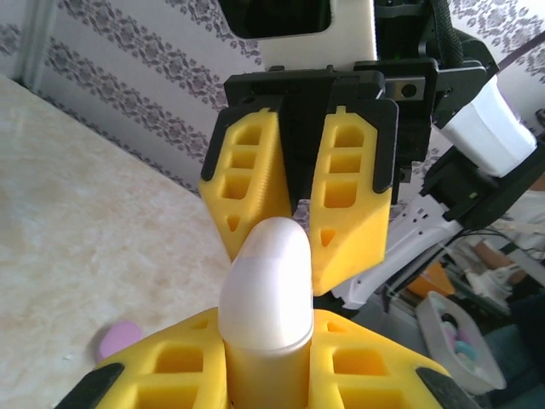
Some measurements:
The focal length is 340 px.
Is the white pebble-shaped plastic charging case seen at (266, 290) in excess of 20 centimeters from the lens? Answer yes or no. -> No.
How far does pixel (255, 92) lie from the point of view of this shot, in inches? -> Pixel (255, 92) sits about 6 inches away.
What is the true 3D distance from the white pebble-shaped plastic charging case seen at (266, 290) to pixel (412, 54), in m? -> Somewhere around 0.20 meters.
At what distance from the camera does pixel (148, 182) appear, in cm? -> Close to 71 centimeters.
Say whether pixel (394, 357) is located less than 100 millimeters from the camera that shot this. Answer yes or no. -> Yes.
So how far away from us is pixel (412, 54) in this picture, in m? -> Maybe 0.21 meters.
